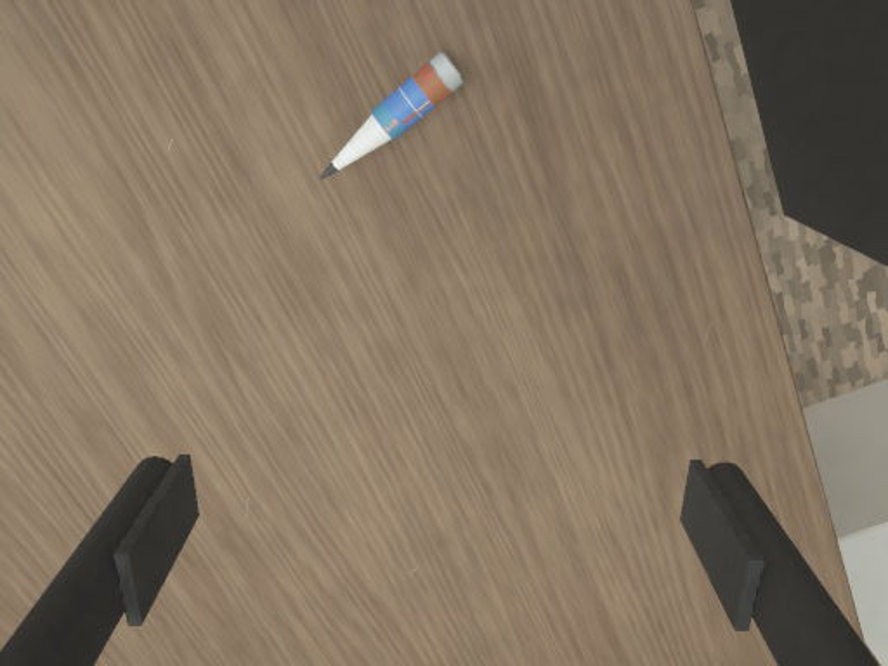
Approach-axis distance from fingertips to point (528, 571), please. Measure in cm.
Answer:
27.0
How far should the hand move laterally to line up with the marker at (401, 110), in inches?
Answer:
left 0.8
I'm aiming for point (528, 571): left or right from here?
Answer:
right
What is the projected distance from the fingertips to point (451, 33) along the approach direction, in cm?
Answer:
26.7
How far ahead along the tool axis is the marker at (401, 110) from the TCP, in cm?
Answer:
24.9
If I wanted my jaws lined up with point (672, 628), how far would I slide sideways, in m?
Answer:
right 0.164
